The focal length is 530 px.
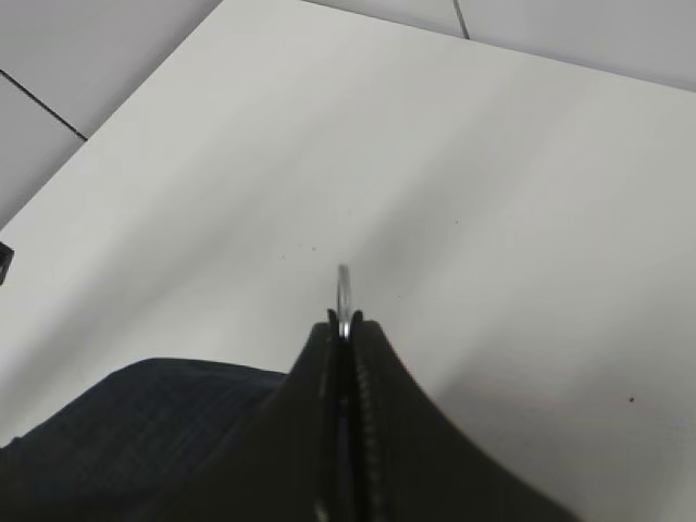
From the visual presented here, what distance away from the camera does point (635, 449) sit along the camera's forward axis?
253 mm

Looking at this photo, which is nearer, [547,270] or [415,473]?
[415,473]

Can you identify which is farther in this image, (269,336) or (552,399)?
(269,336)

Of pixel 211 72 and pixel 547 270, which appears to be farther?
pixel 211 72

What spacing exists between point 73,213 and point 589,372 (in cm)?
56.4

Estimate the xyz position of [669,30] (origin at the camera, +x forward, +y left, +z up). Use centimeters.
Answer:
(31.9, -18.9, 12.5)

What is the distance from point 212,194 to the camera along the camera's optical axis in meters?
0.514

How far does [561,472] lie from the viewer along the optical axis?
262 millimetres

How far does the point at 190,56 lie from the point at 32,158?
23.6 cm

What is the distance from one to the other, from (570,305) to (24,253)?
1.943 ft

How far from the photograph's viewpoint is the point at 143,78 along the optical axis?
709 mm

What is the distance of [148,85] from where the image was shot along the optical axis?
70.0 centimetres

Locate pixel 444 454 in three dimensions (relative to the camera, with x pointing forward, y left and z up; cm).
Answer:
(7.0, -1.2, -2.8)

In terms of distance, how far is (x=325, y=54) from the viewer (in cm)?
54.7

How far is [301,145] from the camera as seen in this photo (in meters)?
0.490

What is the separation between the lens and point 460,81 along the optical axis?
437mm

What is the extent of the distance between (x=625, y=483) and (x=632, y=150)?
0.641ft
